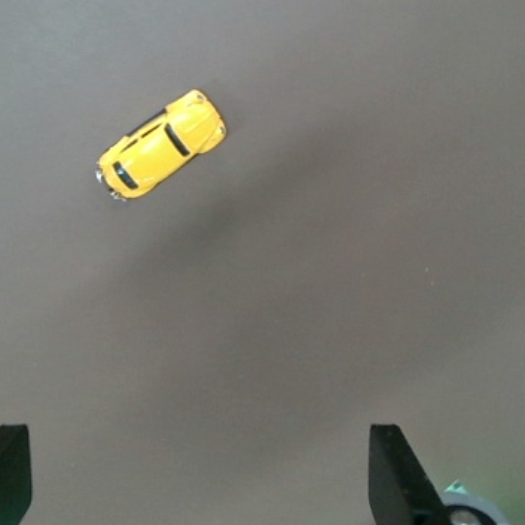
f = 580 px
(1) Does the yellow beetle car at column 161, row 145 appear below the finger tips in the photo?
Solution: No.
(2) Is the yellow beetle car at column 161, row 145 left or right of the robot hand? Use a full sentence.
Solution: To grasp the yellow beetle car at column 161, row 145, the jaws have to slide left.
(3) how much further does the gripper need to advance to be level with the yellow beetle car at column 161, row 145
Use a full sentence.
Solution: The fingertips would draw even with the yellow beetle car at column 161, row 145 after a forward move of 291 mm.
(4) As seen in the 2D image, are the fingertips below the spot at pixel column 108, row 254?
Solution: Yes.
